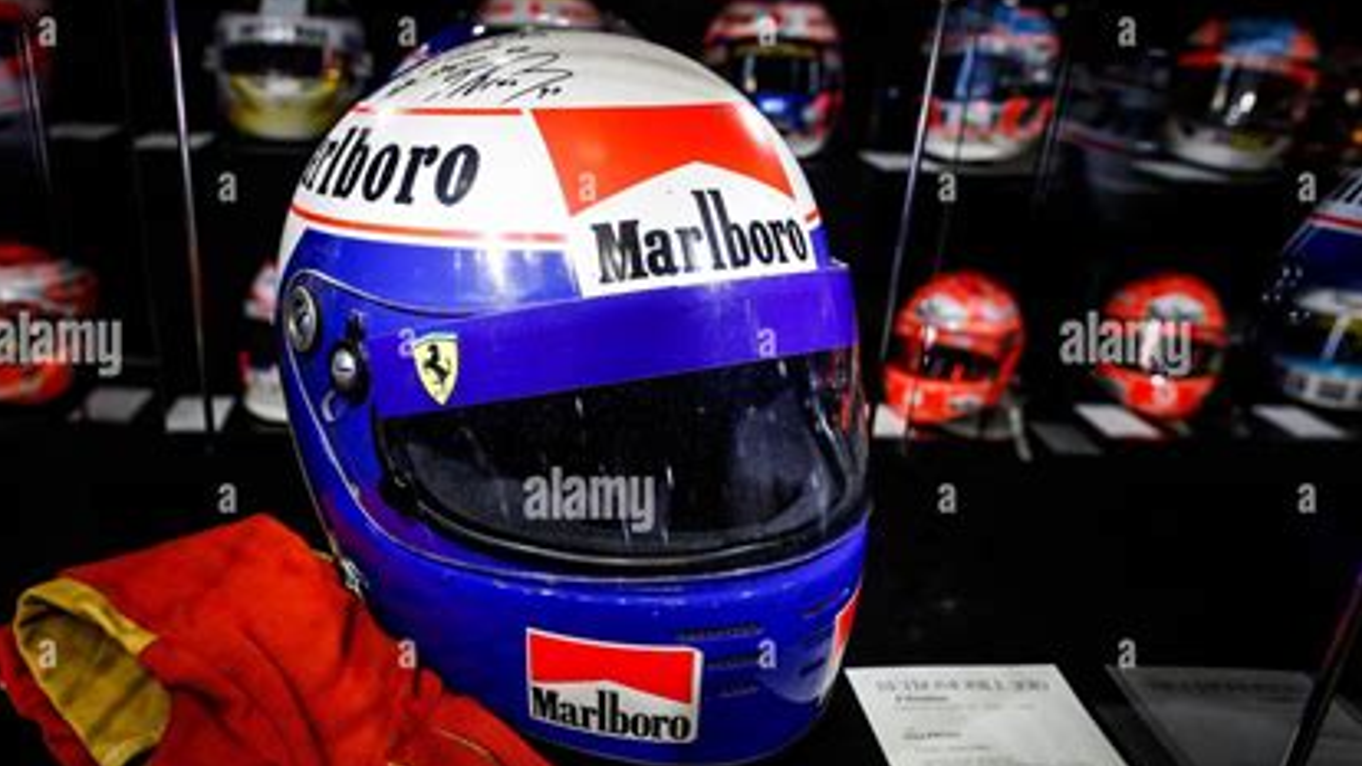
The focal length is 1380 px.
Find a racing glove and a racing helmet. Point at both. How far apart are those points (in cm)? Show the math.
Racing glove: at (301, 721), depth ≈ 55.8 cm
Racing helmet: at (583, 392), depth ≈ 52.9 cm
Gap across the image ≈ 17.2 cm
Depth gap = 55.8 - 52.9 = 2.9 cm
Distance = √(gap across the image² + depth gap²) = √(17.2² + 2.9²) = 17.4 cm
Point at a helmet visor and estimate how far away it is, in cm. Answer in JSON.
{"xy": [649, 465], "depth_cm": 53.9}
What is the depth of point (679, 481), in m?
0.544
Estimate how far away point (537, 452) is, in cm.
54.3
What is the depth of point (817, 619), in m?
0.562
